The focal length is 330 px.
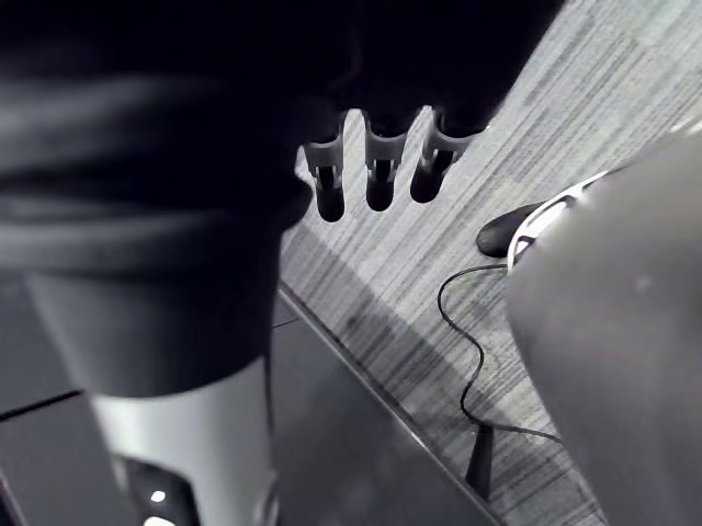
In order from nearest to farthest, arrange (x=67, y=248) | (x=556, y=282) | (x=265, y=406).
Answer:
(x=67, y=248), (x=265, y=406), (x=556, y=282)

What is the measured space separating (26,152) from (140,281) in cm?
2.0

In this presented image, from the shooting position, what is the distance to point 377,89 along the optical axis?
74 millimetres

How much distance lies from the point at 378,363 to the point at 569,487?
0.391m

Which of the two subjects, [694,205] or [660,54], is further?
[660,54]

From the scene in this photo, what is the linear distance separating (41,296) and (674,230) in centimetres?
18.7

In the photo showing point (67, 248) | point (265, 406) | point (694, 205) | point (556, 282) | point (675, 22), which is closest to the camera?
point (67, 248)

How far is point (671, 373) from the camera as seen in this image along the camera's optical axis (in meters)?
0.091

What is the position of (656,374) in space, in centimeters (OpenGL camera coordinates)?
(9.0, -2.8, -9.4)

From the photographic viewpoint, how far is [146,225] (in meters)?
0.046

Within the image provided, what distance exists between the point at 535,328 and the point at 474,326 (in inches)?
19.70

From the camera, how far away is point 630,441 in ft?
0.308

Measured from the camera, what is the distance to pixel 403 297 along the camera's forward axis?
685 mm

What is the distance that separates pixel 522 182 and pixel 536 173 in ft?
0.080

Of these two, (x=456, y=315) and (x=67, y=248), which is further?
(x=456, y=315)

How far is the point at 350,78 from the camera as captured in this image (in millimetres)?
64

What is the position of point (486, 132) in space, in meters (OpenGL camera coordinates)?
(0.252, 0.257, -0.583)

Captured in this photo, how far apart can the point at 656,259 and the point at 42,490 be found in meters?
0.348

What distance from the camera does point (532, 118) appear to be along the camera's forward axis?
0.550 meters

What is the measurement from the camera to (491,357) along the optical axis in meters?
0.610

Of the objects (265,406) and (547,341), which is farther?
(547,341)

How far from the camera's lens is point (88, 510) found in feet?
0.690

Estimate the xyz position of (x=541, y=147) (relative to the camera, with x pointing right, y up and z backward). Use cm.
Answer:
(32.8, 21.6, -54.7)
